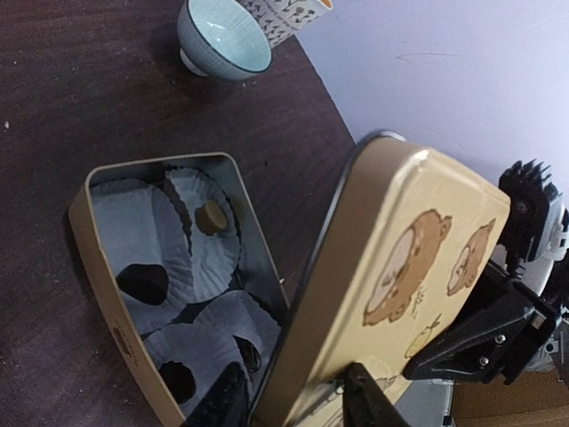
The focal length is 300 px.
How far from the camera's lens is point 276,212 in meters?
0.321

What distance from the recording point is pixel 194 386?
6.80 inches

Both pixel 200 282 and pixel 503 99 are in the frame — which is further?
pixel 503 99

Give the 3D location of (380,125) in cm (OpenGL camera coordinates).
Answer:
(18.5, 20.2, -59.1)

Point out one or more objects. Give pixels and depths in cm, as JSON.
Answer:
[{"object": "tin", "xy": [93, 268], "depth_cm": 14.3}]

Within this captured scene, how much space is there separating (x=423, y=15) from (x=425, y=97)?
167 millimetres

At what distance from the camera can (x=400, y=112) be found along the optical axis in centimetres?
55.7

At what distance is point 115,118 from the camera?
0.641 feet

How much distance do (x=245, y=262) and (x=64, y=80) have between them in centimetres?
20.7

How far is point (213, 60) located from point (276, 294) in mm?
205

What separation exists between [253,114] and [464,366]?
32.3 centimetres

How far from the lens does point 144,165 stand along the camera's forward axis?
16.9 centimetres

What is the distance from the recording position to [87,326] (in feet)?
0.481

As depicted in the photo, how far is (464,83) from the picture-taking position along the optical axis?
470 millimetres

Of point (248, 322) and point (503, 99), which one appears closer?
point (248, 322)

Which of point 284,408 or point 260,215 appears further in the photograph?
point 260,215

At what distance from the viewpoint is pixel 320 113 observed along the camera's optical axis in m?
0.480

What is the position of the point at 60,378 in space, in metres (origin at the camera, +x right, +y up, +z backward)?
(-0.135, -0.091, -0.122)
